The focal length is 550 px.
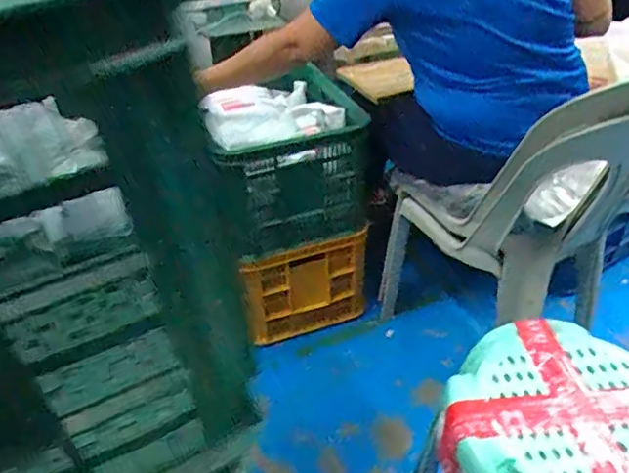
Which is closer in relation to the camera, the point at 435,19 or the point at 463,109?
the point at 435,19

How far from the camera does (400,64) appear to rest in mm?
1353

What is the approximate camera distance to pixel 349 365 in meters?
1.47

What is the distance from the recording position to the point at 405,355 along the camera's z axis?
1.43 m

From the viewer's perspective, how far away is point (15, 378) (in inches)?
10.43

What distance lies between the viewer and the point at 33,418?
27.8 cm

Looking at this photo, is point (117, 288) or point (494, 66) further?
point (494, 66)

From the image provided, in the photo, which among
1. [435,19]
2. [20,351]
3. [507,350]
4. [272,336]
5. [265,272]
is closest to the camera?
[20,351]

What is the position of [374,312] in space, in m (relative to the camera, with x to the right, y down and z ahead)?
(0.167, 0.211, 1.542)

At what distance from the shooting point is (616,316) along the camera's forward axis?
5.063 ft

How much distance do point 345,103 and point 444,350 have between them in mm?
655

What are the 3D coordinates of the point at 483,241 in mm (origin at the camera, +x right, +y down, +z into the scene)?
(334, 11, 1090)

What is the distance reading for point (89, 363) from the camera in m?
0.28

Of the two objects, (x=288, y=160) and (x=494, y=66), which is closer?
(x=494, y=66)

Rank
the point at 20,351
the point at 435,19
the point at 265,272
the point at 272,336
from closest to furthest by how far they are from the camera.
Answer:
the point at 20,351, the point at 435,19, the point at 265,272, the point at 272,336

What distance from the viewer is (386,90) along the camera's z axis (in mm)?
1253

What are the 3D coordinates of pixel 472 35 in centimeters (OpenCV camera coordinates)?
(29.1, -37.1, 102.2)

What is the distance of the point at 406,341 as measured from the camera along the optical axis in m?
1.46

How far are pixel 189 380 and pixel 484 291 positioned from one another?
3.701 feet

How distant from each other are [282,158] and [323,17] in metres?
0.30

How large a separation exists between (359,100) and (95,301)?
1.09 metres

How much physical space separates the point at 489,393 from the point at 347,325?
81.8 cm

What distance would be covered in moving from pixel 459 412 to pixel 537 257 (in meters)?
0.46
